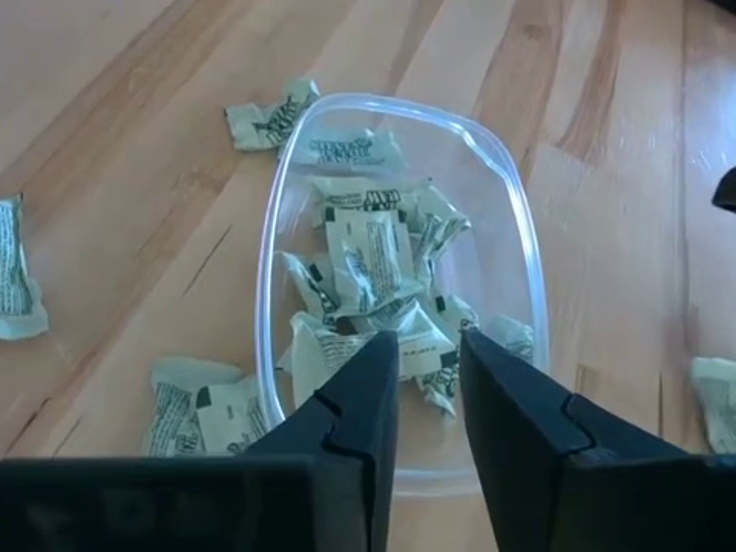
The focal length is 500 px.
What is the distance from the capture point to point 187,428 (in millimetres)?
167

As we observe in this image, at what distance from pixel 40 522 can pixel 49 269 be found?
0.586 feet

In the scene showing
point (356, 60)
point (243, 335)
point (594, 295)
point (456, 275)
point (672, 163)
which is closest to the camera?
point (243, 335)

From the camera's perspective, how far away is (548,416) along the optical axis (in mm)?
68

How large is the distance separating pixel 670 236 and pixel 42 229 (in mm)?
311

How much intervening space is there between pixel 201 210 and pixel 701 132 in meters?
0.337

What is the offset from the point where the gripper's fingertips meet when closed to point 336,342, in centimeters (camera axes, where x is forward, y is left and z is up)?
(6.7, 2.7, -0.5)

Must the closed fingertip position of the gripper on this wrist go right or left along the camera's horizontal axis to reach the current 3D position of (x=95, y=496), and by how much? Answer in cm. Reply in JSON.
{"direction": "left", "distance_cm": 3.5}

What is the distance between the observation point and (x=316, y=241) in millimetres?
218

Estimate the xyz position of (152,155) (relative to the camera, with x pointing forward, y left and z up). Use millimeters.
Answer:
(220, 93, 52)

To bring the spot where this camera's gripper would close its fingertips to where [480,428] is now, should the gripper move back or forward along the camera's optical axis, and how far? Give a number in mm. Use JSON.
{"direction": "back", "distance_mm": 17}

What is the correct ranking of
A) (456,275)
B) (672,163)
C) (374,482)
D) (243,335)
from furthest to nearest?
(672,163) → (456,275) → (243,335) → (374,482)

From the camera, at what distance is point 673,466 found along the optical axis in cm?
4.2

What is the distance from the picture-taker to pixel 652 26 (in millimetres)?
389

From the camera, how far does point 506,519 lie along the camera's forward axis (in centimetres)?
8.0

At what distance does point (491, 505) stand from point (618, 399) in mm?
164

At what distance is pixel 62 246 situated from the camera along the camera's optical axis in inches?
7.57

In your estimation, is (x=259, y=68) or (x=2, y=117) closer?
(x=2, y=117)

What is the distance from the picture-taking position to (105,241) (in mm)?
197

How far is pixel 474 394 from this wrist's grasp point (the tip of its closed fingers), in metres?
0.016

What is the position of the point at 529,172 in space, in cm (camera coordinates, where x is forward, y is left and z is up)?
(27.5, -9.1, 5.8)

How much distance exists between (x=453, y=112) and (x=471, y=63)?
49 millimetres

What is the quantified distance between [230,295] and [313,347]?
46 mm

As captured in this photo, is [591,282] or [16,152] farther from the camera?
[591,282]

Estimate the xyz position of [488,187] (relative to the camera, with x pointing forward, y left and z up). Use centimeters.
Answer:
(25.6, -6.2, 4.6)

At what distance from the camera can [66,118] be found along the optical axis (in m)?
0.218

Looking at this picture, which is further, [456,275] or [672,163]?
[672,163]
